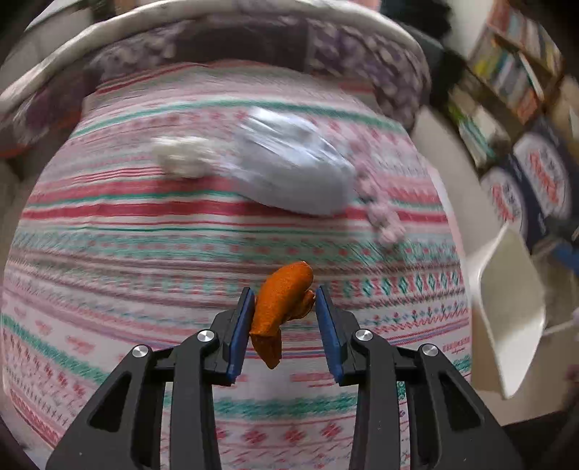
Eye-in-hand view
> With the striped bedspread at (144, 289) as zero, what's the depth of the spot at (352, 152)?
7.9 cm
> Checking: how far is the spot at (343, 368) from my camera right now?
6.3 cm
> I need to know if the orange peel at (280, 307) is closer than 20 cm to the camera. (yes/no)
Yes
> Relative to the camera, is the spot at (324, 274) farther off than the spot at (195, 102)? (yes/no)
No
